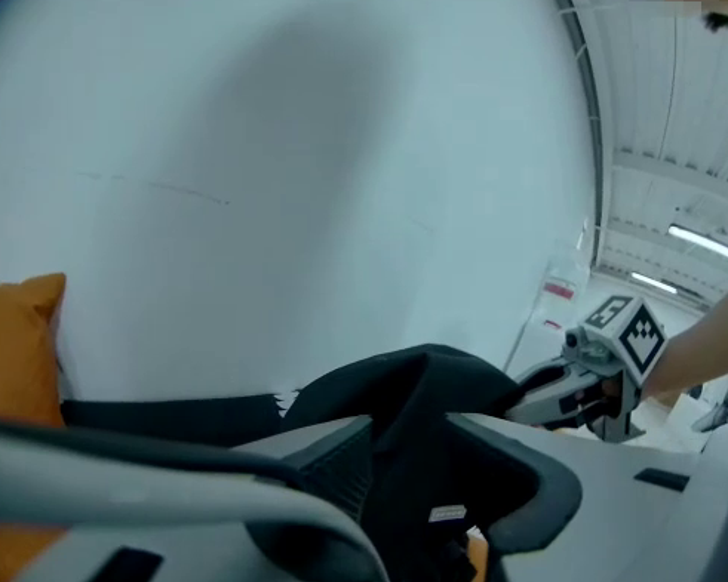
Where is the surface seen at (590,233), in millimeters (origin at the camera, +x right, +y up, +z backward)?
(3194, 927, -2192)

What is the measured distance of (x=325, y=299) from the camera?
39.1 centimetres

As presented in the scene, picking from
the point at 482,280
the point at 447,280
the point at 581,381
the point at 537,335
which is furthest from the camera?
the point at 537,335

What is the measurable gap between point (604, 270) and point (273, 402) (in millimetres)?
5839

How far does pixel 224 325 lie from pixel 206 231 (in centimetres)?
13.0

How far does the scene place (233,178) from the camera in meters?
0.266

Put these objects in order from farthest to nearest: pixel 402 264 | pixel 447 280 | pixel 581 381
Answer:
pixel 447 280, pixel 402 264, pixel 581 381

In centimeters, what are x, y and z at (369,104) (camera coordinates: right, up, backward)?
(-0.2, 31.1, -31.9)

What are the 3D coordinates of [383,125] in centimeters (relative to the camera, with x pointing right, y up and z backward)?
(2.3, 28.9, -34.5)

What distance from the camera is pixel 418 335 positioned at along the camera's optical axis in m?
0.563

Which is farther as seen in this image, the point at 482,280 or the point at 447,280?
the point at 482,280

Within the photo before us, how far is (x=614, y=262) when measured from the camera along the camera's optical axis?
9.223 ft

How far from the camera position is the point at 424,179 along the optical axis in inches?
16.81

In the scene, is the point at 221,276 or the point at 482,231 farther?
the point at 482,231

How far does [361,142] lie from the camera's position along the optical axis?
338 millimetres

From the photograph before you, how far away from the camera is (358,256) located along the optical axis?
402mm

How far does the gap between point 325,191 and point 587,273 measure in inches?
59.64

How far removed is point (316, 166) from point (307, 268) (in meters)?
0.155

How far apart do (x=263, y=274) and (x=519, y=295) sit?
3.575ft

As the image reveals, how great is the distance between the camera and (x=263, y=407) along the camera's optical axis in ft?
1.196

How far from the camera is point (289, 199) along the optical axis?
1.028 ft

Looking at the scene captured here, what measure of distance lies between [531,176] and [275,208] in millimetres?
909

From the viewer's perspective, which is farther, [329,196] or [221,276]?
[329,196]
